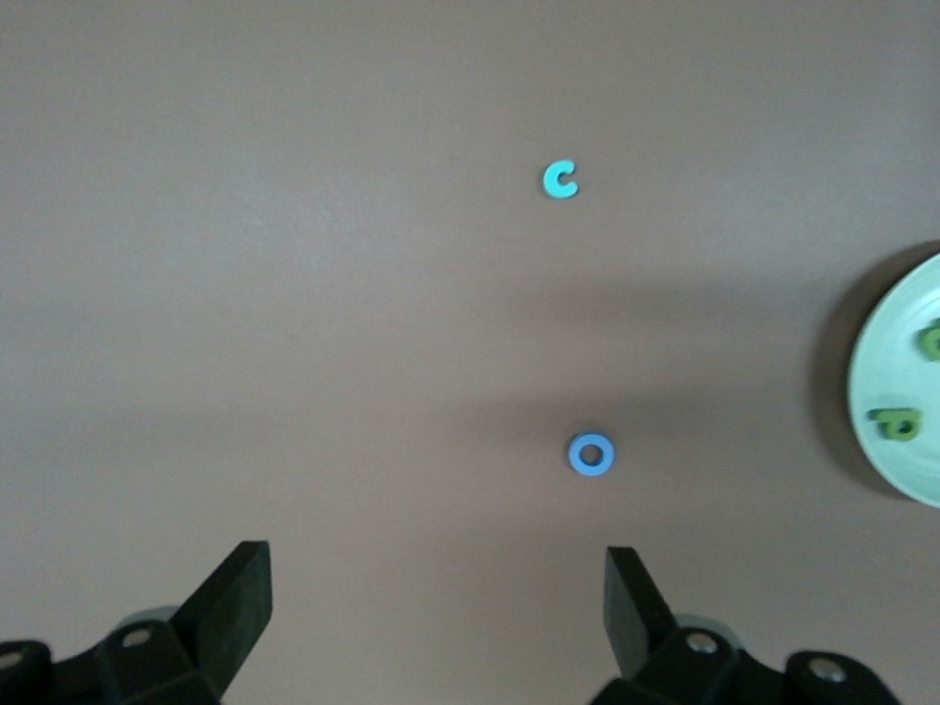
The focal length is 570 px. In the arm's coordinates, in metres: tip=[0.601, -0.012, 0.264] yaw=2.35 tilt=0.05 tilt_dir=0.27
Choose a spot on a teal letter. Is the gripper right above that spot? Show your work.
Teal letter: pixel (554, 176)
Going straight down, the gripper lands at: (469, 395)
Error right in the picture ≈ 0.062 m
Error up in the picture ≈ 0.155 m
Picture right, in the arm's axes = (cos(yaw), sin(yaw)) = (cos(2.35), sin(2.35)) = (-0.703, 0.711)
Picture up, in the arm's axes = (-sin(yaw), cos(yaw)) = (-0.711, -0.703)
Move = error right × picture right + error up × picture up = 0.062 × (-0.703, 0.711) + 0.155 × (-0.711, -0.703) = (-0.154, -0.065) m
Target = tip + move = (0.601, -0.012) + (-0.154, -0.065) = (0.447, -0.077) m
Length of the move = √((-0.154)² + (-0.065)²) = 0.167 m
Lined up (within 0.02 m)? 0.167 ≥ 0.02, so no
